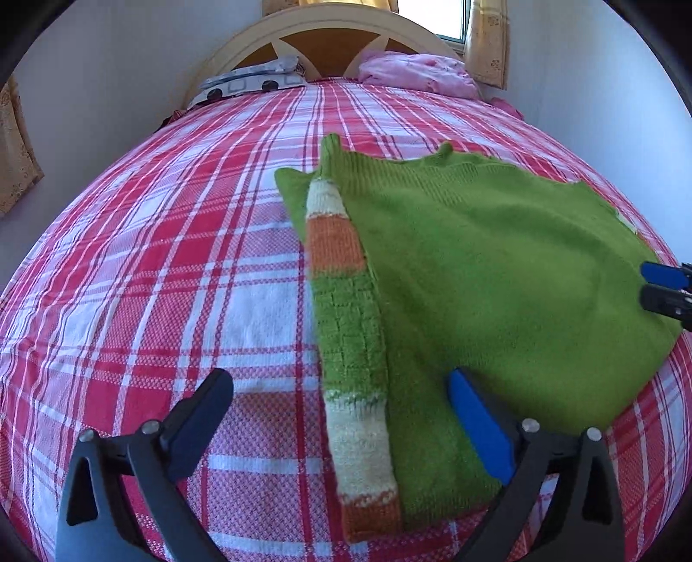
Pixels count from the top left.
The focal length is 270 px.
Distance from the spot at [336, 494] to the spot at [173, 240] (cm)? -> 21.6 cm
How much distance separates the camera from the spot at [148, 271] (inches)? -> 6.6 in
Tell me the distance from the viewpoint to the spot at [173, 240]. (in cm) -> 19.0 cm
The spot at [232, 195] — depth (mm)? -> 228 mm
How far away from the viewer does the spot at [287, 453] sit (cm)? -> 9.5 cm
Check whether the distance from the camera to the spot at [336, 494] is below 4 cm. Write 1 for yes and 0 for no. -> 0
